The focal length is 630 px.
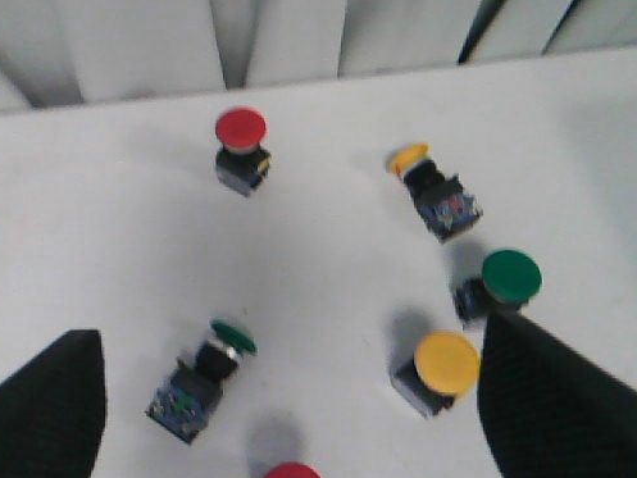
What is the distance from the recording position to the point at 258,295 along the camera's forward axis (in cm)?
48.8

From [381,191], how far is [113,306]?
23.4 centimetres

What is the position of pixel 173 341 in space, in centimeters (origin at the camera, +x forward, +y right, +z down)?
(46.9, -10.7, 7.5)

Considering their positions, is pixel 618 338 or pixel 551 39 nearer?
pixel 618 338

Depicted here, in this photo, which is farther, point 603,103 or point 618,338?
point 603,103

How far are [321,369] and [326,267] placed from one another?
8.1 cm

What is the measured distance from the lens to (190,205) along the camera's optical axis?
1.710 ft

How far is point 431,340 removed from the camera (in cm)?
40.0

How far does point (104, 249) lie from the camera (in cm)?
50.1

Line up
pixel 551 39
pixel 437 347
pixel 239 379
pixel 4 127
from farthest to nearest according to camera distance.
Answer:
1. pixel 551 39
2. pixel 4 127
3. pixel 239 379
4. pixel 437 347

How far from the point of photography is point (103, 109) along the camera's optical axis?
56.1 centimetres

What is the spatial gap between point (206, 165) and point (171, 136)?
0.149ft

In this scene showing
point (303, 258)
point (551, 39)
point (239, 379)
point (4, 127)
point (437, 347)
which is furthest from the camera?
point (551, 39)

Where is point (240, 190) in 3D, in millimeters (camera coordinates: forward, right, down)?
(523, -65, -41)

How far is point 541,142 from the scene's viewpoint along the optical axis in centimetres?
56.3

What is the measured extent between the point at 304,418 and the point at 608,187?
12.72 inches

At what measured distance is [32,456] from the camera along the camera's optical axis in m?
0.083

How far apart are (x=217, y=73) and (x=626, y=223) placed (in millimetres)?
373

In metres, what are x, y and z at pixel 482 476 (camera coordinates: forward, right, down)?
(0.439, 0.110, 0.159)

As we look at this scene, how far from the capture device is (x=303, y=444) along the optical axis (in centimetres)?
44.0

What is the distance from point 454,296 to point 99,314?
0.888ft

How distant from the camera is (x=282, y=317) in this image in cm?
48.2

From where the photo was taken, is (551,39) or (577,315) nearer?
(577,315)
